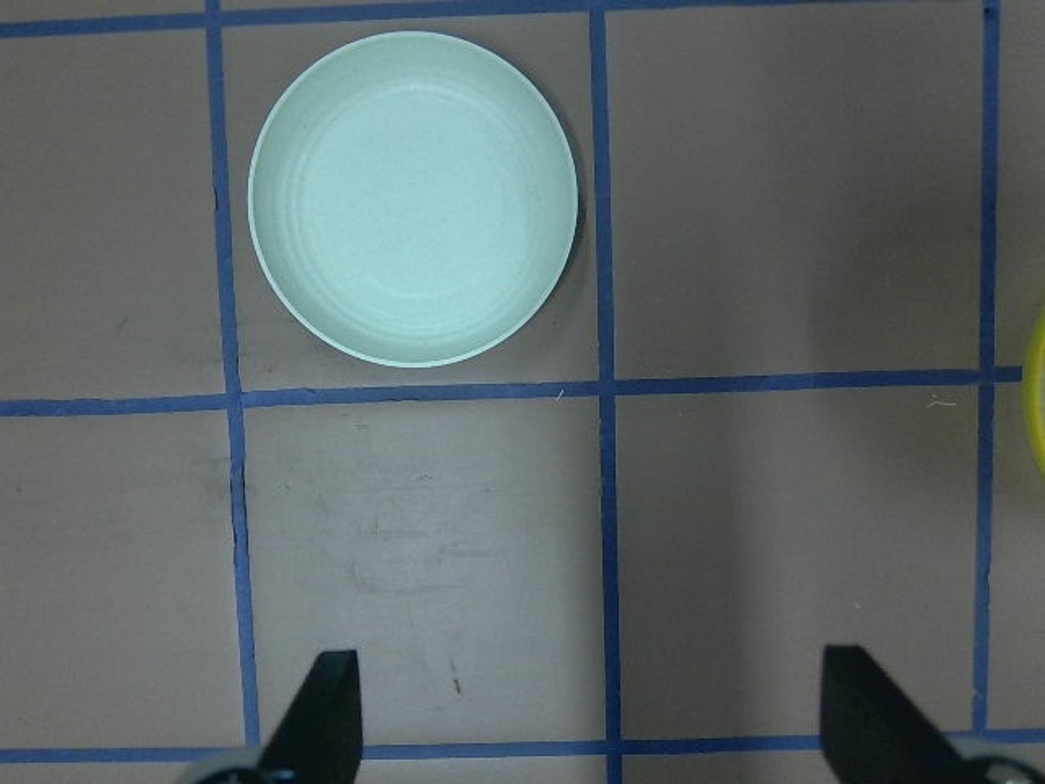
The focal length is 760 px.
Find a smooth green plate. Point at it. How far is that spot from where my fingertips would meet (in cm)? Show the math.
Where the fingertips would meet: pixel (585, 665), depth ≈ 16.0 cm
Smooth green plate: pixel (412, 188), depth ≈ 47.8 cm
Forward = object depth − fingertip depth = 47.8 − 16.0 = 31.8 cm
Right of the fingertips ≈ -8.6 cm
Down from the fingertips ≈ -18.6 cm
Total distance = √(forward² + right² + down²) = √(31.8² + (-8.6)² + (-18.6)²) = 37.8 cm
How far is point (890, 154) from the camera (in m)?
0.474
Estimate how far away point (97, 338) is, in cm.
49.2
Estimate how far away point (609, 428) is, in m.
0.489
